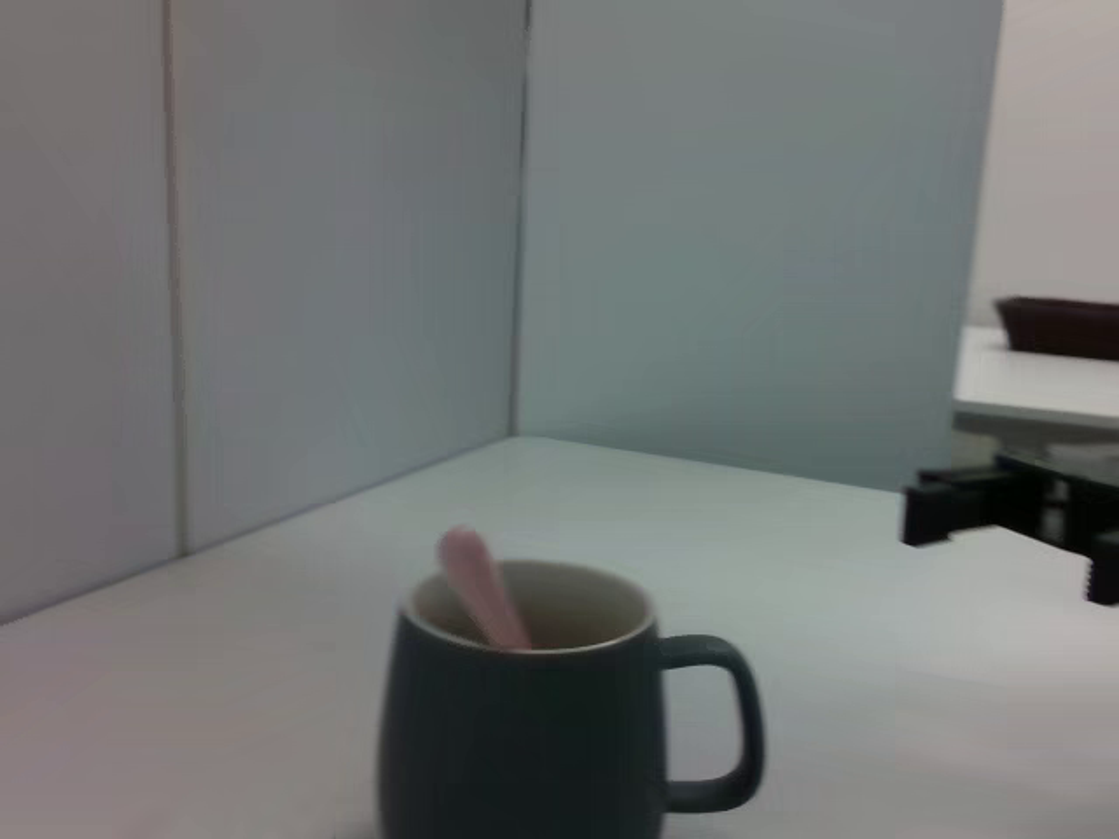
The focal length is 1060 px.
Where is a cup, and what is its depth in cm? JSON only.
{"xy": [537, 743], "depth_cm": 28.7}
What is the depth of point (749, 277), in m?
0.90
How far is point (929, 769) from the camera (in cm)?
41.0
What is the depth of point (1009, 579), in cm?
63.7
